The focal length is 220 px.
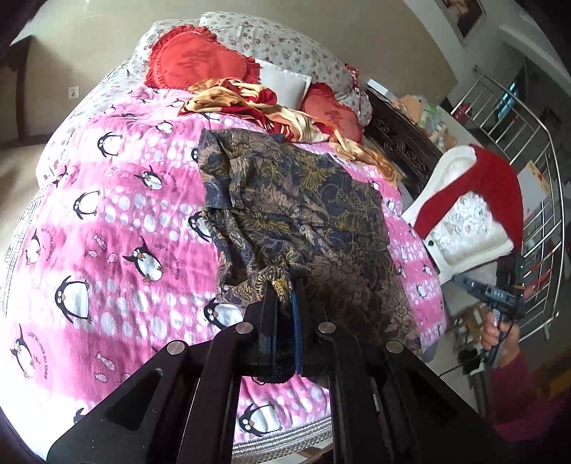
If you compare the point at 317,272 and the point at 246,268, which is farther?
the point at 317,272

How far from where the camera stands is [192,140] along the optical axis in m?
0.357

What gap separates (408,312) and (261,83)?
0.906m

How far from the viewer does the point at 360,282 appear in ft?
1.240

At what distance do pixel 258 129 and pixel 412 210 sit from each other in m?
0.729

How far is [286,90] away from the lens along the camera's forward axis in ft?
2.602

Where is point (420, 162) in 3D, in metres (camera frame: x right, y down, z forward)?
(0.860, -0.446, 1.129)

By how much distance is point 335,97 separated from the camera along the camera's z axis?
1027 mm

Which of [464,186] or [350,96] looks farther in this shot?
[350,96]

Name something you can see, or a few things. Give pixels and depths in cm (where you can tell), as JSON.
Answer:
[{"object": "red cloth", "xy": [501, 189]}, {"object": "metal railing", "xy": [535, 150]}, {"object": "white pillow", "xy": [286, 82], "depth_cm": 78.5}]

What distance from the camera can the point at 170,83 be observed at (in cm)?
55.2

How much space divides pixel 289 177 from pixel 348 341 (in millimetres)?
376

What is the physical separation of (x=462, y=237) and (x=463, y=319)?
1.398m

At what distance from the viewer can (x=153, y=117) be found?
1.212ft

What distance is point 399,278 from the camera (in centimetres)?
45.6

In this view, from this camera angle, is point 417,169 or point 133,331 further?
point 417,169

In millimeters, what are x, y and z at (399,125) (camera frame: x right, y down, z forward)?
(784, -729, 1200)

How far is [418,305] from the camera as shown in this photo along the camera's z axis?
0.498 m
